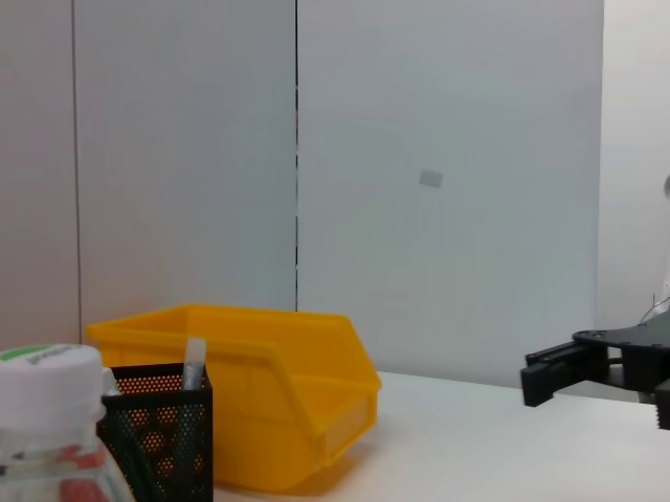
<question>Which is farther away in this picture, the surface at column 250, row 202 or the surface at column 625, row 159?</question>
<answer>The surface at column 625, row 159.</answer>
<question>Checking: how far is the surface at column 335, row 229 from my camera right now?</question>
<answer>About 0.900 m.</answer>
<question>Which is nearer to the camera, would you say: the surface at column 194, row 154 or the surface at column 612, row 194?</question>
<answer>The surface at column 194, row 154.</answer>
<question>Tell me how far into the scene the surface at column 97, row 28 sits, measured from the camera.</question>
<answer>About 0.574 m.</answer>
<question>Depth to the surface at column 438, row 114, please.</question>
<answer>About 0.835 m.</answer>
